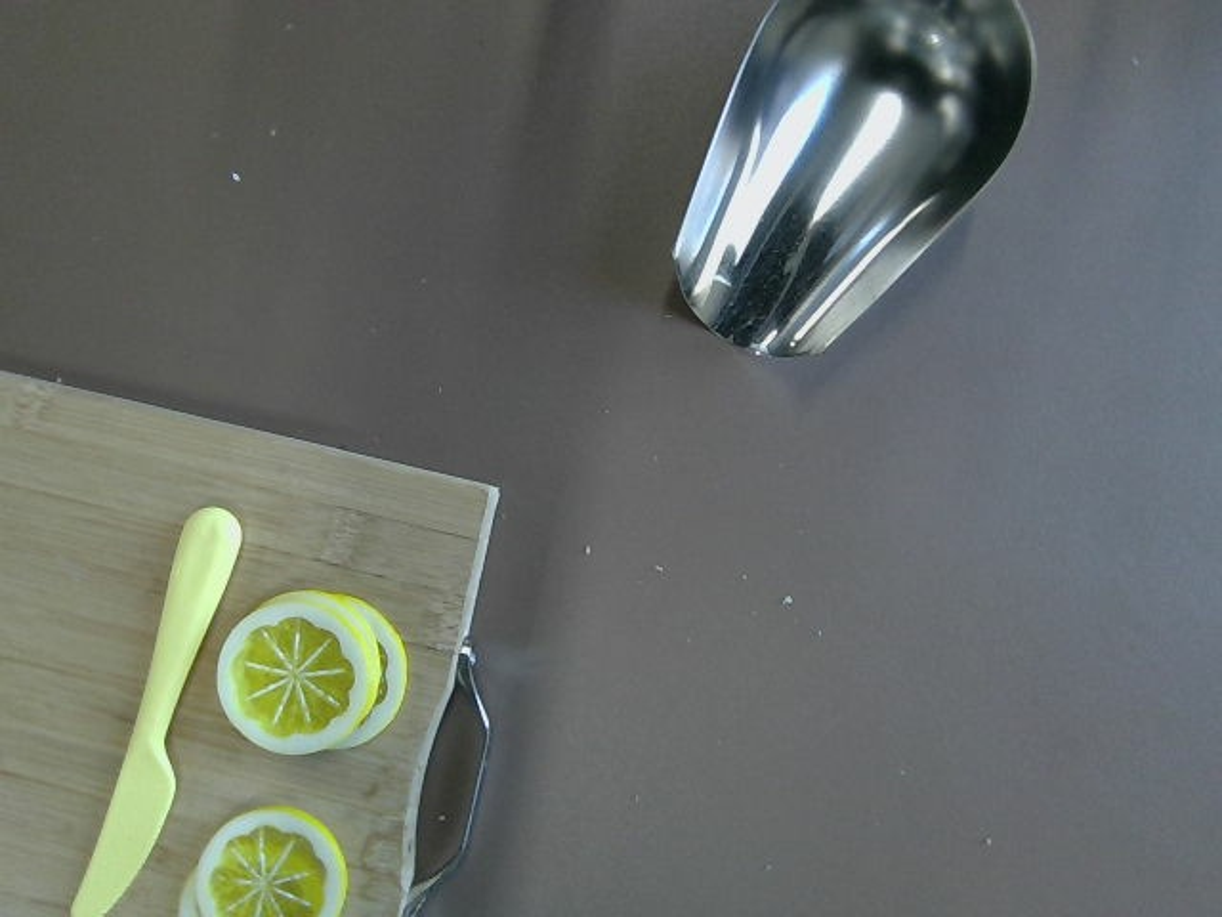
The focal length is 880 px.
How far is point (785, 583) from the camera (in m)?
0.346
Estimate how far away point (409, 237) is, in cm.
35.2
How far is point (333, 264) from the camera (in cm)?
35.4
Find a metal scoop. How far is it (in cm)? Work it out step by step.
Pixel: (871, 113)
Edges: (721, 115), (963, 205)
Apparent span = √((963 − 721)² + (205 − 115)²) = 258 px
True span ≈ 9.1 cm
Distance = focal length × true span / apparent span = 880 × 9.1 / 258 = 31.0 cm
